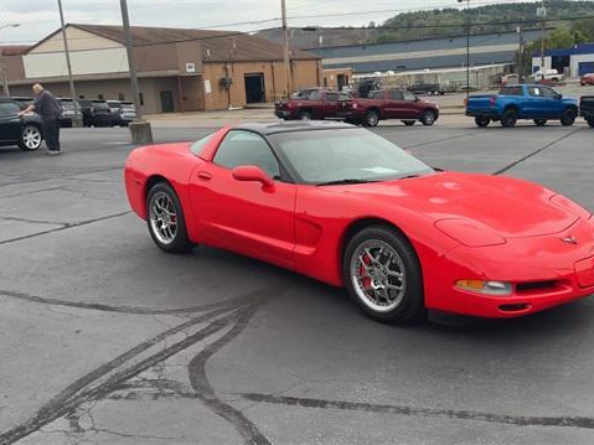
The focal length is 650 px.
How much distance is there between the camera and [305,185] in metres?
5.01

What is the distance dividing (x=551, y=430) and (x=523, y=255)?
1.21m

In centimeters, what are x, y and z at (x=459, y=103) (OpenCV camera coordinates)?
(1189, -871, 4728)

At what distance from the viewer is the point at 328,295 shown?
5131mm

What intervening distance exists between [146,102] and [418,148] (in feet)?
140

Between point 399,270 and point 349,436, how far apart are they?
1490 millimetres

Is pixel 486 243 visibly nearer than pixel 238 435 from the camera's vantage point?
No

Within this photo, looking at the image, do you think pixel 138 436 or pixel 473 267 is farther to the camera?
pixel 473 267

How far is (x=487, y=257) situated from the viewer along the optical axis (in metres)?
3.93

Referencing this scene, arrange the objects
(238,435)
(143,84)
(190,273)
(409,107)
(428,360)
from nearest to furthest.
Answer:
1. (238,435)
2. (428,360)
3. (190,273)
4. (409,107)
5. (143,84)

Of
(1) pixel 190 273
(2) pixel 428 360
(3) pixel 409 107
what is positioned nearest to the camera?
(2) pixel 428 360

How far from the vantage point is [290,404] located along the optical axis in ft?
11.2

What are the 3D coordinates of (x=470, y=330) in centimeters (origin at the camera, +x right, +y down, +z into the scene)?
(116, 72, 433)

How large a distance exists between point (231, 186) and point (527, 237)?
252 cm

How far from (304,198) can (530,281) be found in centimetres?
178

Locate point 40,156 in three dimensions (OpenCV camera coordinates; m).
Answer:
(-6.42, -1.65, 16.63)

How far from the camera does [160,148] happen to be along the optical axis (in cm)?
676

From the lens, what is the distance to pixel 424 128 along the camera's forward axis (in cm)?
2545

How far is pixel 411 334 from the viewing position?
4.28 meters

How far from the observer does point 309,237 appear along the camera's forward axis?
4.86 meters

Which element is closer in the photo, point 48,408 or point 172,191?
point 48,408

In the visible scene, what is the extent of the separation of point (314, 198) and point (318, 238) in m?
0.30

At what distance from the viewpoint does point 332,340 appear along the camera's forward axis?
426 centimetres
